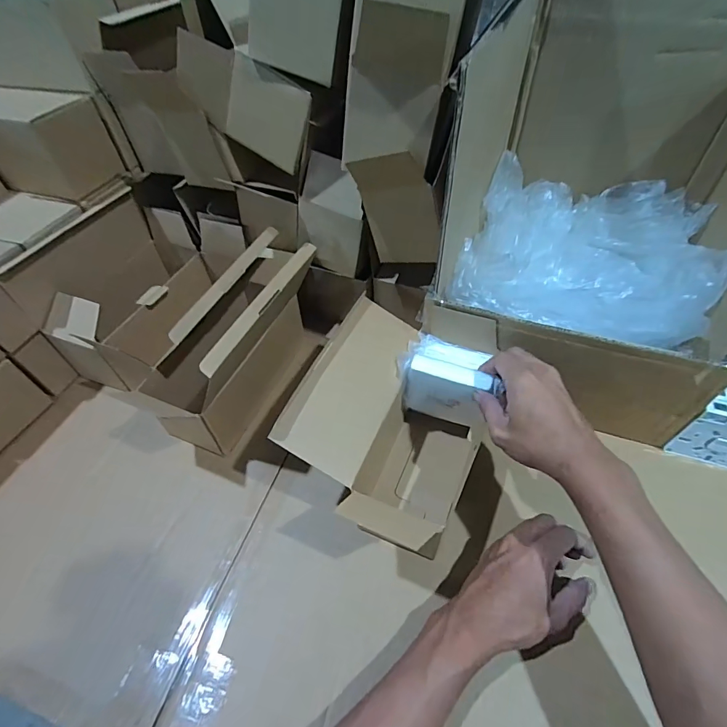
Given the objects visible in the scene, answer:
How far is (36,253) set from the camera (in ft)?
1.616

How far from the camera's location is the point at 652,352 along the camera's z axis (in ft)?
1.271

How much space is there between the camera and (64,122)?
0.514m

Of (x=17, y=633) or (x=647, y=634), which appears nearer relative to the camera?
(x=647, y=634)

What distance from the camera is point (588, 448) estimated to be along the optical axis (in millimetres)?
321

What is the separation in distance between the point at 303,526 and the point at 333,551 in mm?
43

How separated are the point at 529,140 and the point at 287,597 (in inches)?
25.06

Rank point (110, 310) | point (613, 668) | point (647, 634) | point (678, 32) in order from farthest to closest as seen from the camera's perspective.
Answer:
point (110, 310) → point (678, 32) → point (613, 668) → point (647, 634)

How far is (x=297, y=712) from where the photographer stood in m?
0.341

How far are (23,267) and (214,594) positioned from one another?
17.30 inches

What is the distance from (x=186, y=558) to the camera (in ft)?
1.399

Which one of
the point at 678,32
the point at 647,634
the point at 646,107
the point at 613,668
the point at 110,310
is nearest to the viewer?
the point at 647,634

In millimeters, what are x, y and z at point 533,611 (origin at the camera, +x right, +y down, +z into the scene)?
(142, 207, 336)

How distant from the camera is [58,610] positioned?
39.6 cm

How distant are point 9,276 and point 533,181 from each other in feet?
2.254

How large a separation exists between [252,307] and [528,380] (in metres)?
0.273

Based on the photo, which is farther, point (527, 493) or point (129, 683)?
point (527, 493)

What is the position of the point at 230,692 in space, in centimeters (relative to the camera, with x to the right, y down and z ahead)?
(-11.7, 28.9, 35.4)

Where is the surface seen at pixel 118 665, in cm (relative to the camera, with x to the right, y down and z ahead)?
(-22.2, 27.4, 36.6)

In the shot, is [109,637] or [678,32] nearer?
[109,637]

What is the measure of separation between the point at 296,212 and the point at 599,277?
1.270 ft

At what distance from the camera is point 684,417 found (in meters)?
0.439

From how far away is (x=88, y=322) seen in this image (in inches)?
19.86
